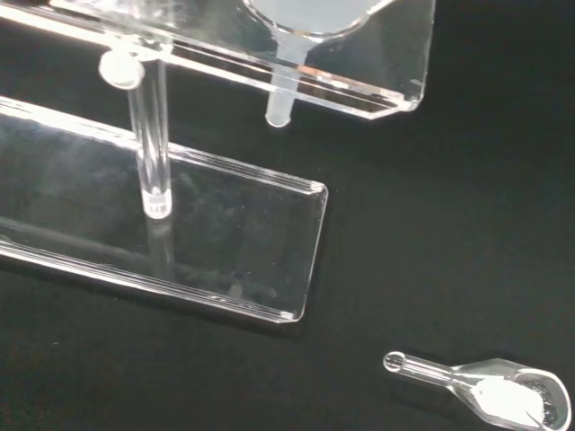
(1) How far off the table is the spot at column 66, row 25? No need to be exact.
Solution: It's 18 cm up.
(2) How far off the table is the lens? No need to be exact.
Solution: It's 30 cm up.
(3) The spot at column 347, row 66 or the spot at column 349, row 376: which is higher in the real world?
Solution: The spot at column 347, row 66 is higher.
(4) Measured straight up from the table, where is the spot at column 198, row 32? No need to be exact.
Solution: Its height is 18 cm.
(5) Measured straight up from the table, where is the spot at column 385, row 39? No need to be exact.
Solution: It's 18 cm up.
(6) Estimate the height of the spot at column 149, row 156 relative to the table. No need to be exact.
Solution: Its height is 7 cm.
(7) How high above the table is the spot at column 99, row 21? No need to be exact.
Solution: It's 18 cm up.
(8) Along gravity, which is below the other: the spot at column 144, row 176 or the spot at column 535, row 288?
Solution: It's the spot at column 535, row 288.
